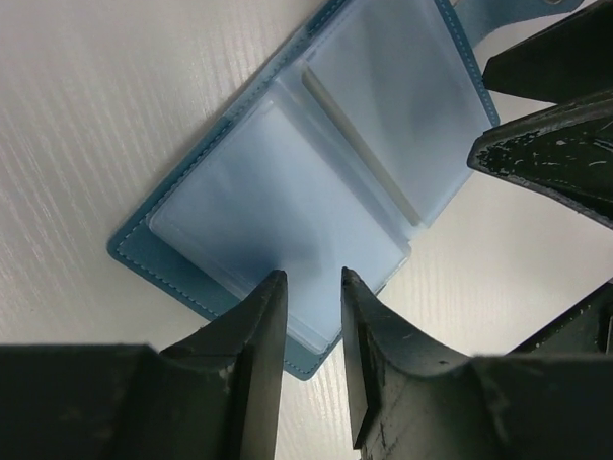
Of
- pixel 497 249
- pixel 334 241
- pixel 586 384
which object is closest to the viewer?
pixel 586 384

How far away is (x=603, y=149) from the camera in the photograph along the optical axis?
0.371ft

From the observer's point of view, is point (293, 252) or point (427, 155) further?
point (427, 155)

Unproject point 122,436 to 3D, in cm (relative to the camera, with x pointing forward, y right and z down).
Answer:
(3.0, -1.4, 1.6)

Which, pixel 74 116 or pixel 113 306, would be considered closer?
pixel 74 116

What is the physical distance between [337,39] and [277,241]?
7.4cm

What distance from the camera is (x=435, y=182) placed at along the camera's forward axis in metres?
0.175

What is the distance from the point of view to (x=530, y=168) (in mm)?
128

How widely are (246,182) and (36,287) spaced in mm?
72

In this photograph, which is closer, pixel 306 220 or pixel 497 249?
pixel 306 220

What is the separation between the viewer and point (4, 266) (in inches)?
4.51

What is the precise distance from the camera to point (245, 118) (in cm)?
12.7

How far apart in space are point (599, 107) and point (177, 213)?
125mm

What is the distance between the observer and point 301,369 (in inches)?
6.61

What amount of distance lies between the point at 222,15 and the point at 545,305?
0.918 feet

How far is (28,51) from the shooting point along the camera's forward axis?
0.104 metres

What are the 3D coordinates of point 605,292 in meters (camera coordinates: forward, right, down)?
(0.319, 0.246, 0.051)

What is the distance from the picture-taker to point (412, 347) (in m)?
0.077

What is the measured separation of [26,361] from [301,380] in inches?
5.86

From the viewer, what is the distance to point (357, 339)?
0.083 meters

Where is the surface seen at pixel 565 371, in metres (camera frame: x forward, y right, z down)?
(0.032, 0.022, 0.012)

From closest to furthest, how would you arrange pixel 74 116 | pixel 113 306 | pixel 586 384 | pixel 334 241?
pixel 586 384 → pixel 74 116 → pixel 113 306 → pixel 334 241

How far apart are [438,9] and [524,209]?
0.133 meters
